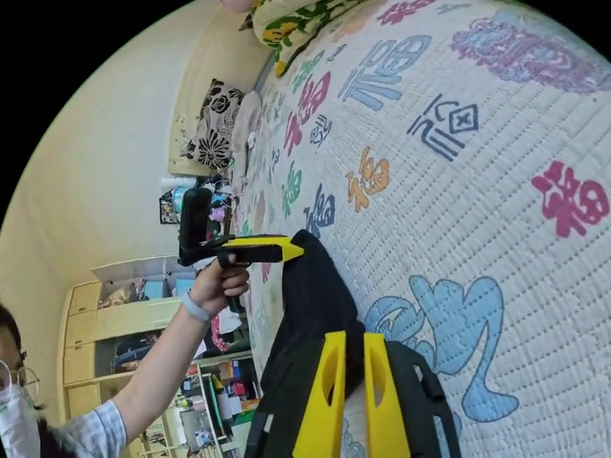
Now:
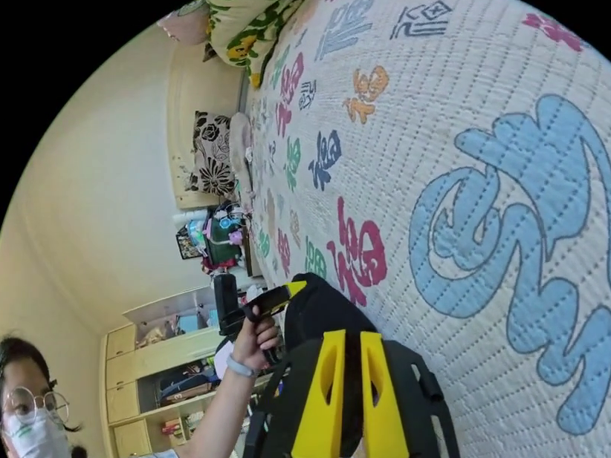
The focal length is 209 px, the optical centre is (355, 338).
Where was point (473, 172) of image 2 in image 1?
[412, 308]
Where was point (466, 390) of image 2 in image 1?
hidden
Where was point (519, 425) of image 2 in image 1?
hidden
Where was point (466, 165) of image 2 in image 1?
[409, 300]
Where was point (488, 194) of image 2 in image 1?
[415, 326]
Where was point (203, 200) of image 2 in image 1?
[195, 168]
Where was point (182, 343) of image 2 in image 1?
[144, 309]
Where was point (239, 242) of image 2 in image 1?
[220, 219]
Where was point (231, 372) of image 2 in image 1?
moved
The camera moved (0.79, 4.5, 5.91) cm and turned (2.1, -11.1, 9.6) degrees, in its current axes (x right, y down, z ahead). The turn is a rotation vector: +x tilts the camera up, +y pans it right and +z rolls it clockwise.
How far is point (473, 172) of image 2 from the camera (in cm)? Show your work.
Match in image 1: (412, 308)
Lens distortion: too large to triangulate
Depth by eye ≈ 6.1 cm
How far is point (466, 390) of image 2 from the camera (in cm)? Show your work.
Match in image 1: hidden, so can't triangulate
Depth by eye ≈ 10.3 cm
